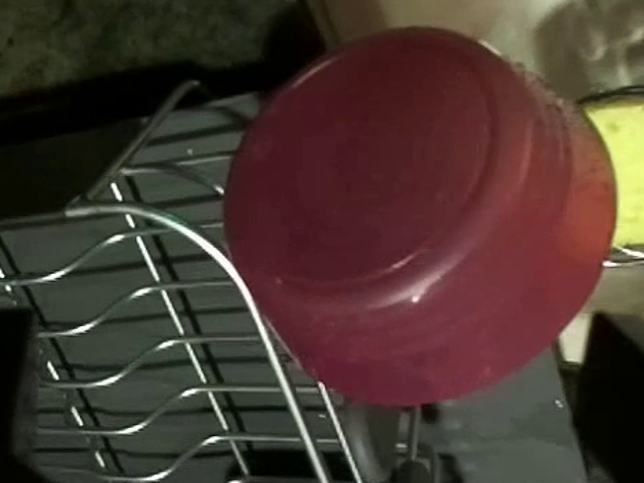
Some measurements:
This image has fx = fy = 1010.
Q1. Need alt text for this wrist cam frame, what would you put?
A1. An upside-down pinkish-red bowl beside a metal wire dish rack.

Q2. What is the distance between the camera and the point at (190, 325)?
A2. 48.1 centimeters

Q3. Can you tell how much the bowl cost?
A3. No, the photo doesn't show what the bowl cost.

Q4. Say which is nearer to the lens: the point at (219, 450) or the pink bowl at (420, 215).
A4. The pink bowl at (420, 215)

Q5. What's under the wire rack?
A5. A flat, dark grey surface that looks like a tray or mat.

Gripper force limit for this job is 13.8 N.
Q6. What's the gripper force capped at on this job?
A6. It's capped at 13.8 N.

